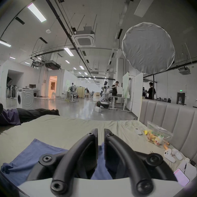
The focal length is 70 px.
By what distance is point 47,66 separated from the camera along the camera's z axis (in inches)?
218.89

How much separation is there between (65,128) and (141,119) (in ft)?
3.295

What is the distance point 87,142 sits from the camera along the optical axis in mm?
73

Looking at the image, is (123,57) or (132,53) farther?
(123,57)

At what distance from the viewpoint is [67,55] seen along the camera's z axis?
608.5cm

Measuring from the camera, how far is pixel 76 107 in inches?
152.56

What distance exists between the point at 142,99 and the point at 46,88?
26.992ft

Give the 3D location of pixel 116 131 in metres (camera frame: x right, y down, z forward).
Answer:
(0.184, 0.350, 0.705)

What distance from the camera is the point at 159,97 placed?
6.017m

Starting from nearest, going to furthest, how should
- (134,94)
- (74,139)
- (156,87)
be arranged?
(74,139) < (134,94) < (156,87)

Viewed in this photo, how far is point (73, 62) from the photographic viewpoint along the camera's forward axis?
7.055 metres

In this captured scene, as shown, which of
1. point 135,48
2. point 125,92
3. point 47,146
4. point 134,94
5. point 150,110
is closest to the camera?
point 47,146

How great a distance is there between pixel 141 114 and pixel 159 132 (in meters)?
0.592

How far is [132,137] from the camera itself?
568mm

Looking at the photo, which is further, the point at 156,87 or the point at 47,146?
the point at 156,87

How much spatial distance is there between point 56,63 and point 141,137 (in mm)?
7885

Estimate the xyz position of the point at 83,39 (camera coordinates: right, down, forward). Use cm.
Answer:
(-69.5, -268.0, 258.3)

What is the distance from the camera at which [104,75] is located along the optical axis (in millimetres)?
7728

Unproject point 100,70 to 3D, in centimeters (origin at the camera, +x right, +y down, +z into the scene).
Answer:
(23.5, -319.8, 780.4)

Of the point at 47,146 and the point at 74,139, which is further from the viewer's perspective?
the point at 74,139

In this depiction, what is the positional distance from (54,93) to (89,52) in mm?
5098

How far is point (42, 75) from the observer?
5689 millimetres

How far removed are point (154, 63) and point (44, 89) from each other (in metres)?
8.382
